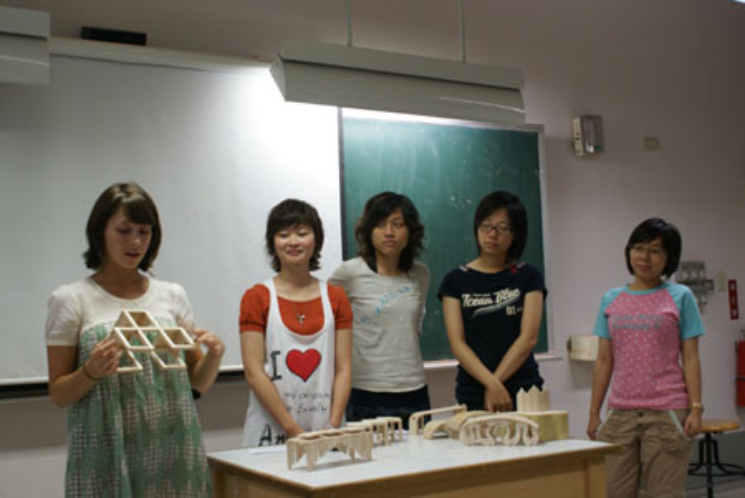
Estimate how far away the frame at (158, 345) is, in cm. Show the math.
Edge pixels: (117, 340), (194, 340)
Physical span ≈ 20.2 cm
Span in pixels = 194 − 117 = 77 px
Focal length ≈ 930 px
Depth = focal length × physical span ÷ span in pixels = 930 × 20.2 ÷ 77 = 244.0 cm
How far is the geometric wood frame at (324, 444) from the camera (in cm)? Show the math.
Edge pixels: (286, 453), (372, 440)
Physical span ≈ 25.4 cm
Span in pixels = √((372 − 286)² + (453 − 440)²) = 87 px
Depth = focal length × physical span ÷ span in pixels = 930 × 25.4 ÷ 87 = 271.5 cm
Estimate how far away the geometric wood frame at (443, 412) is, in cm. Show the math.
Edge pixels: (408, 433), (464, 405)
Physical span ≈ 22.8 cm
Span in pixels = √((464 − 408)² + (433 − 405)²) = 63 px
Depth = focal length × physical span ÷ span in pixels = 930 × 22.8 ÷ 63 = 336.6 cm
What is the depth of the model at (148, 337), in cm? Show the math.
Edge pixels: (117, 341), (195, 341)
Physical span ≈ 20.2 cm
Span in pixels = 195 − 117 = 78 px
Depth = focal length × physical span ÷ span in pixels = 930 × 20.2 ÷ 78 = 240.8 cm
